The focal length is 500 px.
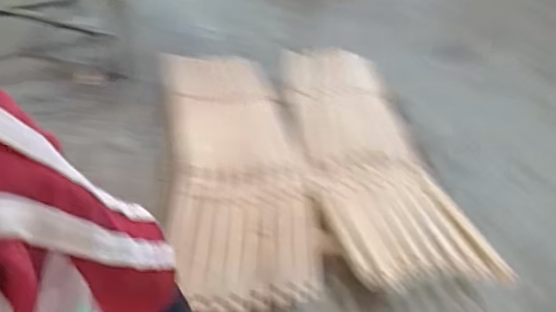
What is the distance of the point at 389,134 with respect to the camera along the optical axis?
1.779 metres

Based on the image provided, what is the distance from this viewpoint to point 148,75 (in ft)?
6.858

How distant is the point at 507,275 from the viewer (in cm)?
135.7

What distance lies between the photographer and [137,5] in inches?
98.41

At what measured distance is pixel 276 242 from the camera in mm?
1466

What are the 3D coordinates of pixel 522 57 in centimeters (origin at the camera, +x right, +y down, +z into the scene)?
(95.0, -38.2, 195.1)

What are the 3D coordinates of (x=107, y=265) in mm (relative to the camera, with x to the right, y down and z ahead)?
(-65, 42, 191)

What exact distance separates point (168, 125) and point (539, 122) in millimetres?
1319

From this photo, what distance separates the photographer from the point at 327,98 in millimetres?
1884

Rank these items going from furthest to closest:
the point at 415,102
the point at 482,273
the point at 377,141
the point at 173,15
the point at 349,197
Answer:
the point at 173,15 > the point at 415,102 > the point at 377,141 > the point at 349,197 > the point at 482,273

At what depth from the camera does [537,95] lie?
1.875m

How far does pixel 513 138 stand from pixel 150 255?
1.831 m

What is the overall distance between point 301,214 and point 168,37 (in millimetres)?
1301

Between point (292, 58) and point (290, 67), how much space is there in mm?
67

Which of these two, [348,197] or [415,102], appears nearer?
[348,197]

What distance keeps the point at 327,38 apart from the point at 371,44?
22.9cm

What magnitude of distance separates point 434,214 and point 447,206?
0.074 m

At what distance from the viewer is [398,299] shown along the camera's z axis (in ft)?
4.540

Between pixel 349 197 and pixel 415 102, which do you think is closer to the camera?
pixel 349 197

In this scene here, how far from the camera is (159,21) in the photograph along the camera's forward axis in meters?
2.471

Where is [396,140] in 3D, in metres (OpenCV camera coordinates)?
(0.417, -0.055, 1.766)

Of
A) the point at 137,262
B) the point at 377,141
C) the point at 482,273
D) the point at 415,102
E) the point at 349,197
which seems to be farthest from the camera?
the point at 415,102

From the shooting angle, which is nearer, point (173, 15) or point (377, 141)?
point (377, 141)
